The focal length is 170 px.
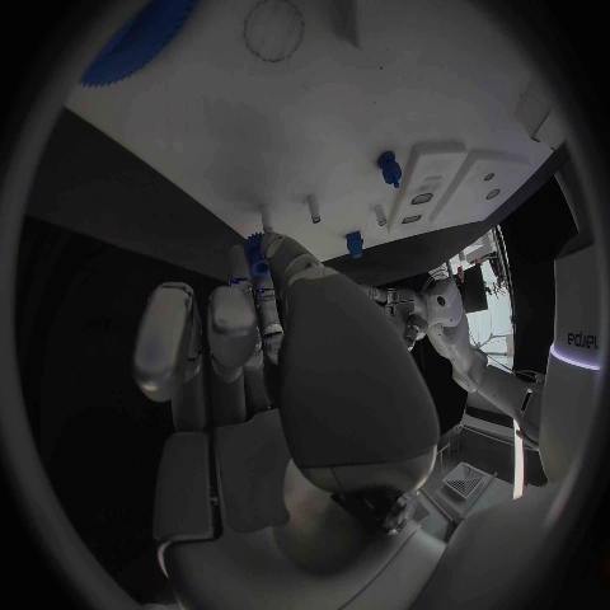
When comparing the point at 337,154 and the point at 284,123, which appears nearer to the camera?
the point at 284,123

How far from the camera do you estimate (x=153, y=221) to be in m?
0.104

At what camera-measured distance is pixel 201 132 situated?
0.063 metres

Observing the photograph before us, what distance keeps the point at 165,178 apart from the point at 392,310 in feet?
1.199

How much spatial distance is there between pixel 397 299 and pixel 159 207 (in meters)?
0.370

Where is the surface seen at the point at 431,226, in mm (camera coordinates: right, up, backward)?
(203, 96, -211)

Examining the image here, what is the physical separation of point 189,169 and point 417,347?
152.7cm

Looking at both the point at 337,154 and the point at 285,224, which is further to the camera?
the point at 285,224

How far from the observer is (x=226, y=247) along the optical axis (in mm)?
178

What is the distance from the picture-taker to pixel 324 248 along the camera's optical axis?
0.781 ft

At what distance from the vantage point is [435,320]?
0.957ft

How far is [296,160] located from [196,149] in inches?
2.46

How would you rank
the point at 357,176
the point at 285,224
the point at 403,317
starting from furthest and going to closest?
1. the point at 403,317
2. the point at 285,224
3. the point at 357,176

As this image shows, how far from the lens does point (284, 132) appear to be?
0.255 feet

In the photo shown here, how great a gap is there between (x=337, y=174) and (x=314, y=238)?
9.1 centimetres

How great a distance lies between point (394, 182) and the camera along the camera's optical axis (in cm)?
10.1

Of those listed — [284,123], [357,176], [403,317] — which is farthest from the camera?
[403,317]

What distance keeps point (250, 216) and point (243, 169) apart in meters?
0.047

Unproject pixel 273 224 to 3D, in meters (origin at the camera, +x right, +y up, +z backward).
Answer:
(-0.027, 0.062, -0.160)

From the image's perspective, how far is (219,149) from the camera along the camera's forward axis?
75 mm

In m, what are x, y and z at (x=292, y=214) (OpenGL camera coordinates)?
(-0.008, 0.067, -0.152)

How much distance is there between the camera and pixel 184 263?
18.3 centimetres

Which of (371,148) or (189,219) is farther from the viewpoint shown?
(189,219)
